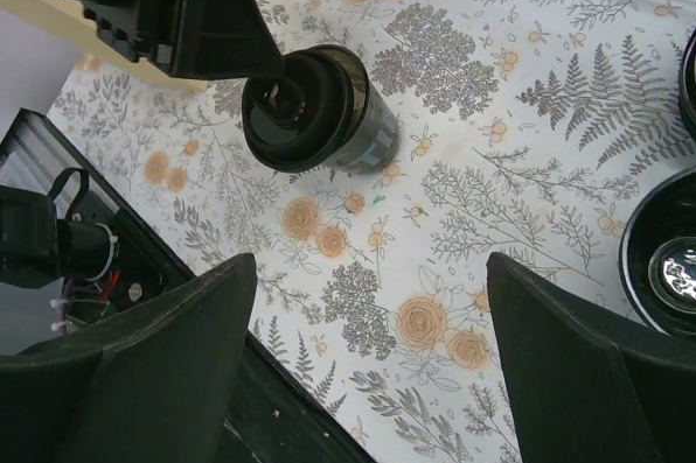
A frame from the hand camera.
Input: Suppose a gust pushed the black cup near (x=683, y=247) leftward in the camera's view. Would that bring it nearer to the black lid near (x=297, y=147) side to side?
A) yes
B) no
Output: A)
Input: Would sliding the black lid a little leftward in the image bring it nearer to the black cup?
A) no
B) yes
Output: A)
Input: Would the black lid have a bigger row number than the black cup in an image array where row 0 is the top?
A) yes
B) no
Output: B)
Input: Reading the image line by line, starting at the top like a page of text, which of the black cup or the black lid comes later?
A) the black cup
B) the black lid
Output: A)
